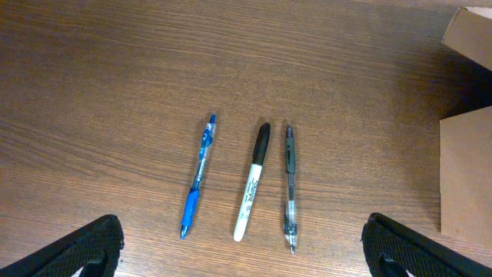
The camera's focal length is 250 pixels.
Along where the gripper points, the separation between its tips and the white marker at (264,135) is 7.5 inches.
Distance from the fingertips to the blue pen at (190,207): 7.7 inches.
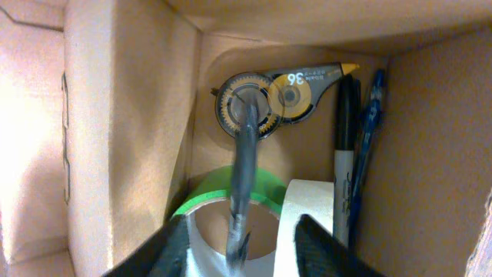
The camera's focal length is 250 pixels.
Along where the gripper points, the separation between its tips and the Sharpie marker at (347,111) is 3.6 inches.
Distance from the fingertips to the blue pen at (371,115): 4.7 inches.
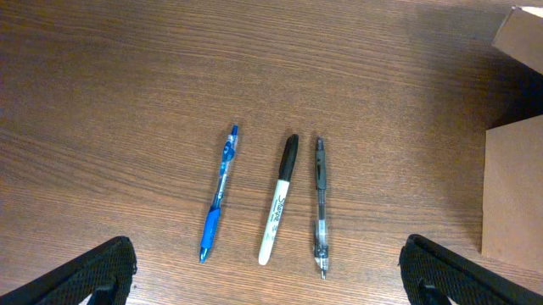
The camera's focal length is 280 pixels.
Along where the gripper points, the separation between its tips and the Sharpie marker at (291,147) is 7.5 inches.
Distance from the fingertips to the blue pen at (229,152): 7.8 inches.
